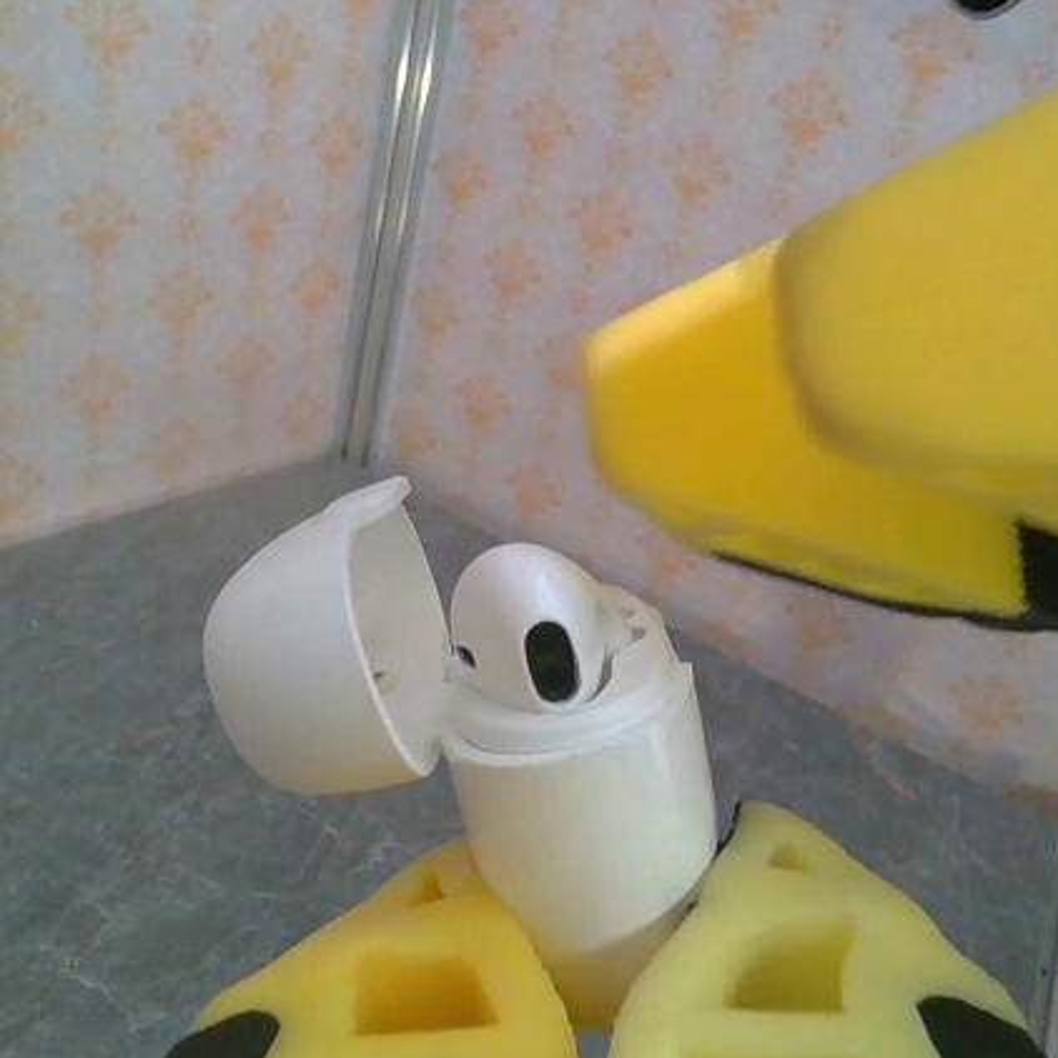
**Question:** Could you estimate how far the white earbud is from the camera? Reply in plain English.
**Answer:** About 71 mm from the camera.

**Question:** How much jaw opening does the white earbud require? Reply in plain English.
**Answer:** About 13 mm.

**Question:** Need depth of the open charging case from the camera. Reply in plain English.
**Answer:** Somewhere near 70 mm.

